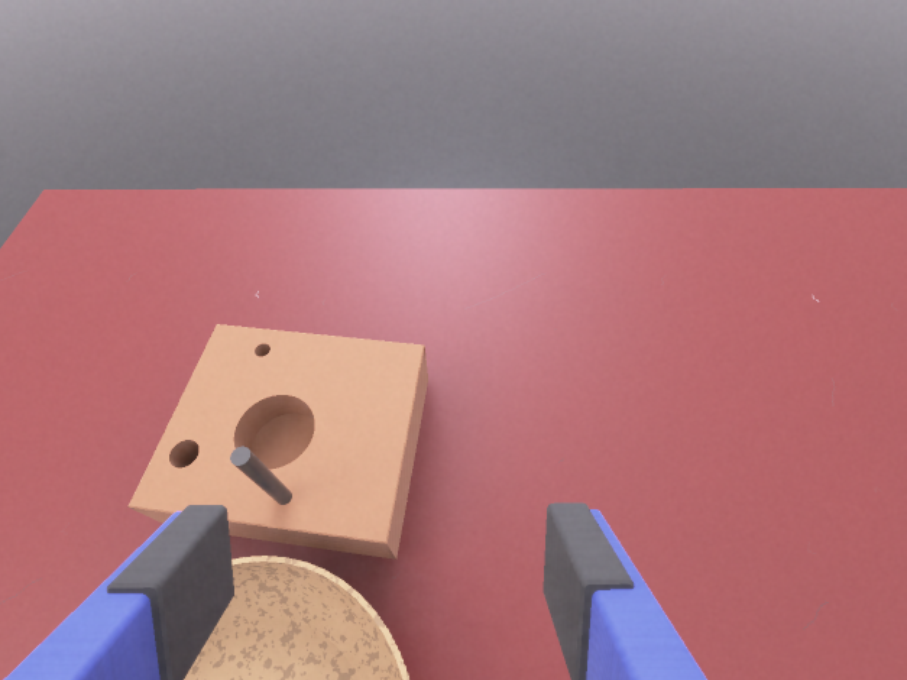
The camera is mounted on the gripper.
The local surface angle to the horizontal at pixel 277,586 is 48 deg.
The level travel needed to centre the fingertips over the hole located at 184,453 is 0.095 meters.
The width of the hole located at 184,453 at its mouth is 0.011 meters.
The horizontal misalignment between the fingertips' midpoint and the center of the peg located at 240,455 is 0.053 meters.
